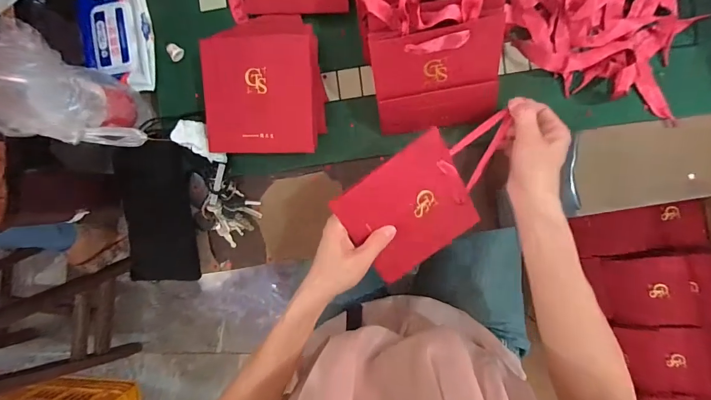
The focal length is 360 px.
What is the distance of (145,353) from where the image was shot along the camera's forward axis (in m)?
1.04

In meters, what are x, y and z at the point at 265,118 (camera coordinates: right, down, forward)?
(-0.113, -0.103, 0.448)

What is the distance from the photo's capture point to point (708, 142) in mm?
422

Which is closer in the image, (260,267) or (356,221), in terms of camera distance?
(356,221)

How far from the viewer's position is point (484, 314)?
550mm

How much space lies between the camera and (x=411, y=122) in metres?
0.45

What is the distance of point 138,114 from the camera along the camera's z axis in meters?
0.49

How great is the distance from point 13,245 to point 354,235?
1220mm

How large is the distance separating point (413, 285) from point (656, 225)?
1.738 feet

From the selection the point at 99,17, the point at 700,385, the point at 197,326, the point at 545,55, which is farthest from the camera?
the point at 197,326

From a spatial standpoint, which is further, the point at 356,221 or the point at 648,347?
the point at 648,347

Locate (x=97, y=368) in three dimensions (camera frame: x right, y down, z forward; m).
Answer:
(-0.730, 0.477, 1.004)

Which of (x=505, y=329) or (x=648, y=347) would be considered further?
(x=648, y=347)

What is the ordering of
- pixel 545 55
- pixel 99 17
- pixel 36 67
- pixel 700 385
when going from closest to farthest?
pixel 36 67, pixel 545 55, pixel 99 17, pixel 700 385

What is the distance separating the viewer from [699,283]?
0.68 m

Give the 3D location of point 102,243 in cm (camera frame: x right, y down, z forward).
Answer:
(-64.1, 11.1, 90.0)

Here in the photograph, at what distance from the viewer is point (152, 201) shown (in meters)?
0.55

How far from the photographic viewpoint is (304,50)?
42.8 cm

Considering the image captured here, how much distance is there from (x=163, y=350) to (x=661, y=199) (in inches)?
47.33

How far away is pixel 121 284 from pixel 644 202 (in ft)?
3.87

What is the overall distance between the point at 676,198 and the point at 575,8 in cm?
26.1

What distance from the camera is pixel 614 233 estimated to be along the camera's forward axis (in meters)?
0.73

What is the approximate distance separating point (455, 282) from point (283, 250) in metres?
0.28
